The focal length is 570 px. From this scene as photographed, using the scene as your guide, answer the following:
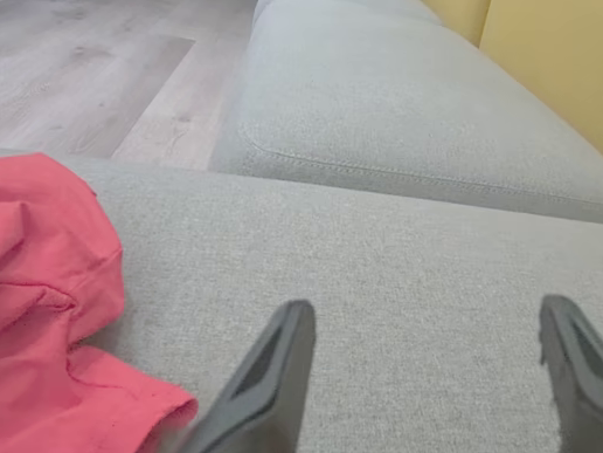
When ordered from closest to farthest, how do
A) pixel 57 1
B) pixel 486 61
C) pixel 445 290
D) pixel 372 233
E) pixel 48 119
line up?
pixel 445 290 < pixel 372 233 < pixel 486 61 < pixel 48 119 < pixel 57 1

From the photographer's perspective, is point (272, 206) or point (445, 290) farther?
point (272, 206)

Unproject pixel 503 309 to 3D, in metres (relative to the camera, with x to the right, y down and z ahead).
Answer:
(0.123, 0.051, 0.336)

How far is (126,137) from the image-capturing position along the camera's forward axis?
1.459 meters

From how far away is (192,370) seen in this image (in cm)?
27.4

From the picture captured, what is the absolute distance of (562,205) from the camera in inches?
26.21

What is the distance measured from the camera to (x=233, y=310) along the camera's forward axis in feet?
1.033

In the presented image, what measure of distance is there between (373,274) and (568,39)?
96.1 centimetres

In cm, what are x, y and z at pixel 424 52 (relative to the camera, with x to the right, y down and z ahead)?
(24.2, -34.3, 112.4)

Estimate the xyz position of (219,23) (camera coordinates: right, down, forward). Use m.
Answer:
(-0.354, -0.904, 2.753)

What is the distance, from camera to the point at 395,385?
0.274 meters

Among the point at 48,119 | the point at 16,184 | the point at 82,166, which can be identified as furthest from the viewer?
the point at 48,119

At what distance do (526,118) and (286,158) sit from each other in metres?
0.407

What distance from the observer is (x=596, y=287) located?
0.372m

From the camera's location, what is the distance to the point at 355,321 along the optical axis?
313 millimetres

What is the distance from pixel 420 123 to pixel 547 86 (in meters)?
0.576

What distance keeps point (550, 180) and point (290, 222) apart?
16.39 inches

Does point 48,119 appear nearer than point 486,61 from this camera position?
No

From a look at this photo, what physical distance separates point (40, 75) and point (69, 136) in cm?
44.0

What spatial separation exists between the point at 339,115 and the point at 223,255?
39.5 cm

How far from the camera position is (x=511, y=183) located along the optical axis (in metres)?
0.666

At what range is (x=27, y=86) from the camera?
5.440 feet

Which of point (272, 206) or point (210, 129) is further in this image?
point (210, 129)
